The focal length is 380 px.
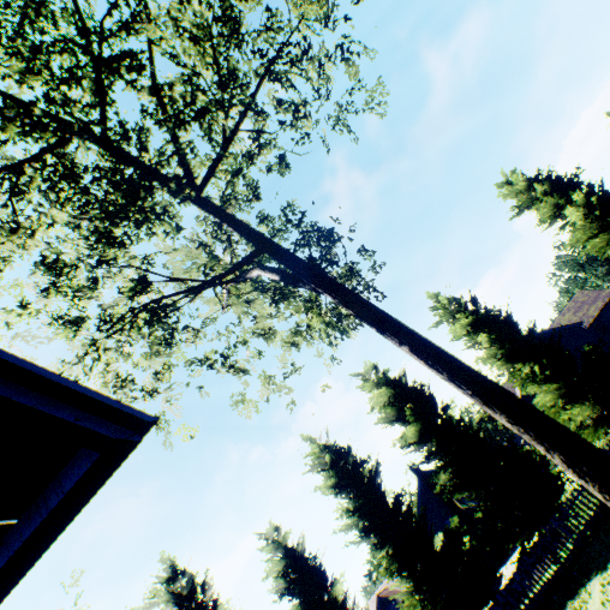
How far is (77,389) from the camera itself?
2074 millimetres

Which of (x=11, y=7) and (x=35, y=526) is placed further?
(x=11, y=7)

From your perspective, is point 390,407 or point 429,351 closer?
point 429,351

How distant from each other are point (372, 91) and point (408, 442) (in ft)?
52.9

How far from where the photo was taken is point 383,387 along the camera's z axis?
802 inches

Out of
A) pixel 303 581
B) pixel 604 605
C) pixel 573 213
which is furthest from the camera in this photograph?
pixel 573 213

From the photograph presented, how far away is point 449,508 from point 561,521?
3052 centimetres

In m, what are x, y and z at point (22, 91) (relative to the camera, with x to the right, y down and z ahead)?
(-8.44, -6.44, 12.07)

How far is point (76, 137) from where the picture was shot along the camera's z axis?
11.2m

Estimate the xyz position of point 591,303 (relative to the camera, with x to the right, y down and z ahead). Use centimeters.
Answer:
(3941, -23, 4979)

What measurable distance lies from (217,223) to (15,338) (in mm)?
6790

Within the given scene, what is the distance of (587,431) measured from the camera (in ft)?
57.7

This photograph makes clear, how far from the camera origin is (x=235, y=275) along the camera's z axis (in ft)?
49.8

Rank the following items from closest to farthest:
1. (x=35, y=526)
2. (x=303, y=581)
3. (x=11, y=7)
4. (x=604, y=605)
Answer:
(x=35, y=526)
(x=604, y=605)
(x=11, y=7)
(x=303, y=581)

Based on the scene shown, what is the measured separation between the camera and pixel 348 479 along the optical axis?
20394 millimetres

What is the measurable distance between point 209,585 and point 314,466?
833 cm

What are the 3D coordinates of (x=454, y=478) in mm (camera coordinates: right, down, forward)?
(7274, 8335, 18236)

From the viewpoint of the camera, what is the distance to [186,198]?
36.6 ft

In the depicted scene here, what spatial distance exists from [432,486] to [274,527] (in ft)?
92.4

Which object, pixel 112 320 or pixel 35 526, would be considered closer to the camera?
pixel 35 526

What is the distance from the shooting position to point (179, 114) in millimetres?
11256

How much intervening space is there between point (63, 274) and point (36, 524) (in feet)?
42.5

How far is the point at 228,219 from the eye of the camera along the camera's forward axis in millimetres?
10895
